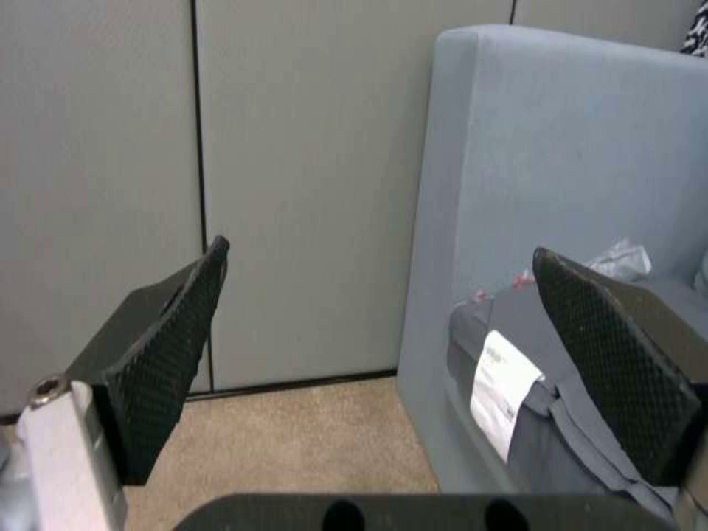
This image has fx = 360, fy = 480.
Prompt: Tell me the distance from the viewpoint to the surface at (x=470, y=452). (in cm) Roughly is fine. Leave out the unit.
Response: 50

Prompt: Distance of the surface at (x=240, y=43) from the lens (cm)? Roughly is fine. Leave out the unit.
Response: 56

Prompt: What's the depth of the surface at (x=71, y=85) in this frame (cm)? Roughly is fine. Leave out the unit.
Response: 52

Prompt: Please compute the straight-line distance between the surface at (x=375, y=321) and the surface at (x=560, y=272). (in cm) Roughly is fine. Leave out the unit.
Response: 67

Prompt: Compute the depth difference, the surface at (x=337, y=400) minus the surface at (x=560, y=272). (in cm) Roughly is fine. Leave out the unit.
Response: 64

Prompt: Could you estimate how far the surface at (x=375, y=321) is from the camera (cm)? Roughly is fine. Leave out the unit.
Response: 77

Prompt: Does the surface at (x=664, y=23) sit beyond the 47cm mark from the camera?
Response: Yes.

